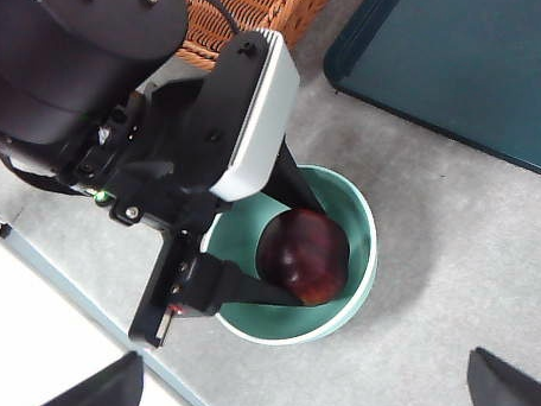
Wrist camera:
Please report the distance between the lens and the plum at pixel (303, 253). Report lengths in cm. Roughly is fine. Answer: 31 cm
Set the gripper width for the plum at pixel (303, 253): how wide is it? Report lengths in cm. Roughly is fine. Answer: 6 cm
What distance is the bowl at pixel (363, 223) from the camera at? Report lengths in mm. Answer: 332 mm
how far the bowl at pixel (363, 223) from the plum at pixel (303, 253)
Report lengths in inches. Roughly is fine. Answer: 2 in
